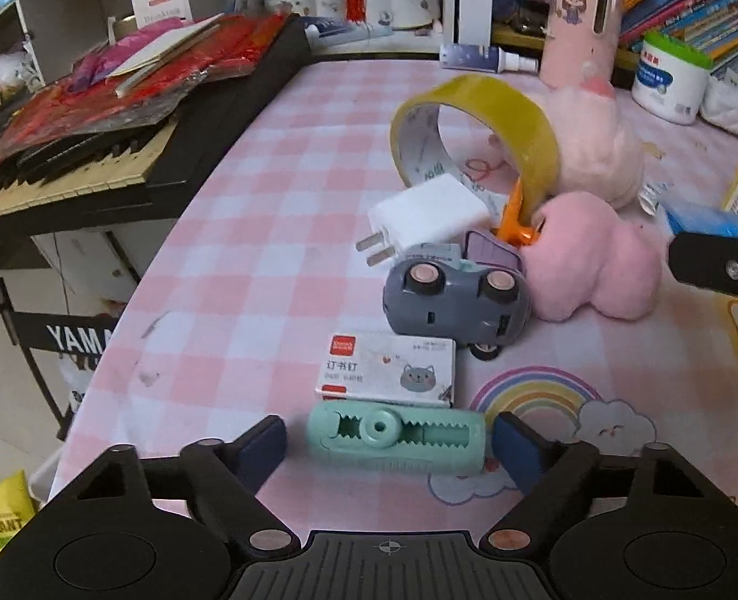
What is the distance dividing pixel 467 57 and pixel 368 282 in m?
0.353

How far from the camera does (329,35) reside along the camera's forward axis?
51.7 cm

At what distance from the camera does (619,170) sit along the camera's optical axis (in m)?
0.191

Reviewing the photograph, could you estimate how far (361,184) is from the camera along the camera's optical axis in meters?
0.268

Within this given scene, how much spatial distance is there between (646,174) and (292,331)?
305 mm

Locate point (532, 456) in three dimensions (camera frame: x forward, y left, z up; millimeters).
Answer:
(106, -47, -45)

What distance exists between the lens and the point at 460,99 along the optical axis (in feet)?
0.581

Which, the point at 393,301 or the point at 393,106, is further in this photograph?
the point at 393,106

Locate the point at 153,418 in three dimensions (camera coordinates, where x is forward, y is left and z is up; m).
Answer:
(0.167, 0.102, -0.054)

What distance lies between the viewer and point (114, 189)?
30.0cm

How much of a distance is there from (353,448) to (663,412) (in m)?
0.143

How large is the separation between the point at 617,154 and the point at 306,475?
22.6 cm

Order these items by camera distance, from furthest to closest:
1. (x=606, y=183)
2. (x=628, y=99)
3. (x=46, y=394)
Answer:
(x=46, y=394)
(x=628, y=99)
(x=606, y=183)

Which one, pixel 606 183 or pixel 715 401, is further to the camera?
pixel 606 183

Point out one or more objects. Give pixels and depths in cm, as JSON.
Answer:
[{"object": "mint green tape dispenser", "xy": [396, 437], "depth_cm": 13.9}, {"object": "white charger", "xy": [426, 216], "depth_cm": 19.7}, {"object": "staple box", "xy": [388, 369], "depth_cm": 16.0}, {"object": "yellow tape roll", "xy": [478, 110], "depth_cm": 17.2}, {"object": "grey toy car", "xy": [456, 293], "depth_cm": 15.3}]

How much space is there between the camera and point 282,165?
29.5 cm

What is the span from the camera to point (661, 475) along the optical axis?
0.235 ft

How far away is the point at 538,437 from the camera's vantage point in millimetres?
113
